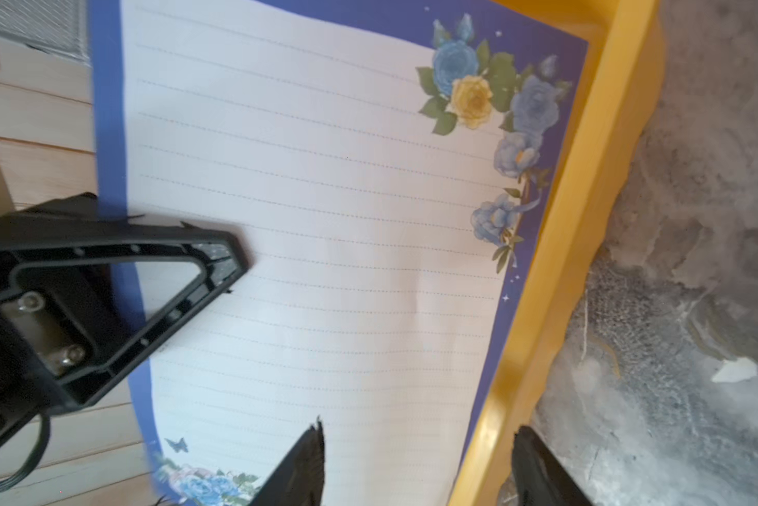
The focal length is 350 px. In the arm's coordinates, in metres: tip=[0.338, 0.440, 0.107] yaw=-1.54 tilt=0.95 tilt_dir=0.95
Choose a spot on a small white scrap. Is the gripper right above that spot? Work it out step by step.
Small white scrap: pixel (736, 370)
Going straight down, the gripper lands at: (570, 383)
Offset right in the picture ≈ 0.054 m
Offset up in the picture ≈ 0.015 m
Picture right, in the arm's axes = (cos(yaw), sin(yaw)) = (cos(-1.54), sin(-1.54)) = (0.031, -1.000)
Picture up, in the arm's axes = (-sin(yaw), cos(yaw)) = (1.000, 0.031)
Move = offset right · picture right + offset up · picture up = 0.054 · (0.031, -1.000) + 0.015 · (1.000, 0.031) = (0.017, -0.054) m
New position = tip + move = (0.338, 0.440) + (0.017, -0.054) = (0.355, 0.386) m
Distance to move = √(0.017² + (-0.054)²) = 0.057 m
Lined up (within 0.02 m)? 0.057 ≥ 0.02, so no
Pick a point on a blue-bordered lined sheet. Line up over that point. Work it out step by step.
Blue-bordered lined sheet: pixel (320, 215)
Going straight down, the gripper lands at: (570, 383)
Offset right in the picture ≈ -0.047 m
Offset up in the picture ≈ 0.064 m
Picture right, in the arm's axes = (cos(yaw), sin(yaw)) = (cos(-1.54), sin(-1.54)) = (0.031, -1.000)
Picture up, in the arm's axes = (-sin(yaw), cos(yaw)) = (1.000, 0.031)
Move = offset right · picture right + offset up · picture up = -0.047 · (0.031, -1.000) + 0.064 · (1.000, 0.031) = (0.063, 0.049) m
New position = tip + move = (0.338, 0.440) + (0.063, 0.049) = (0.401, 0.489) m
Distance to move = √(0.063² + 0.049²) = 0.080 m
Already lined up (within 0.02 m)? 0.080 ≥ 0.02, so no
